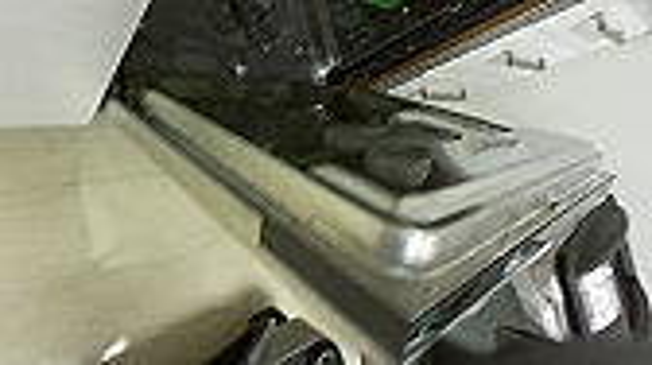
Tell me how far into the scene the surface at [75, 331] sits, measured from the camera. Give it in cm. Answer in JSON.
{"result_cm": 69.7}
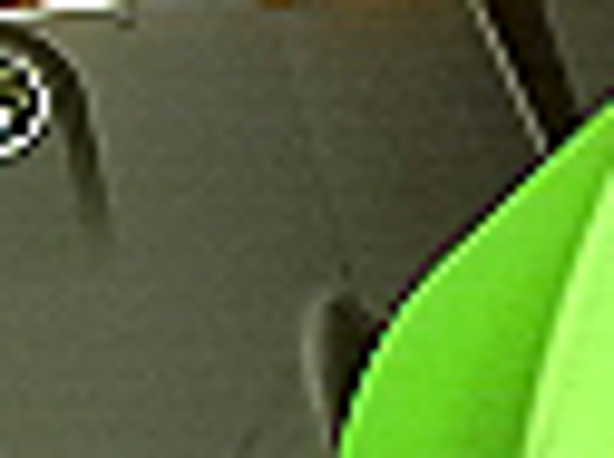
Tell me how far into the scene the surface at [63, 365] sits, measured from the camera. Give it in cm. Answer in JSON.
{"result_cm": 43.3}
